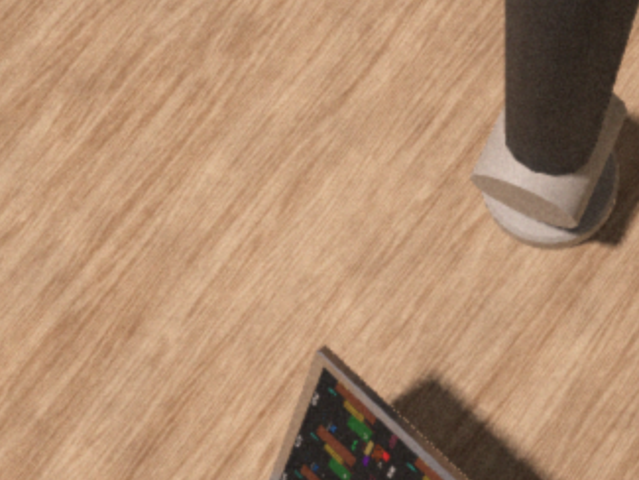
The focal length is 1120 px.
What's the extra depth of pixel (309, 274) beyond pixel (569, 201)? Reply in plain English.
It's 6.8in deeper.
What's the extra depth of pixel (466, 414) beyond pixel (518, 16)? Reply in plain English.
It's 14.9in deeper.
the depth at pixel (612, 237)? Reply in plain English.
It's about 35.2in away.
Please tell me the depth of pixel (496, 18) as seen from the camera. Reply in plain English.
Roughly 37.5in.
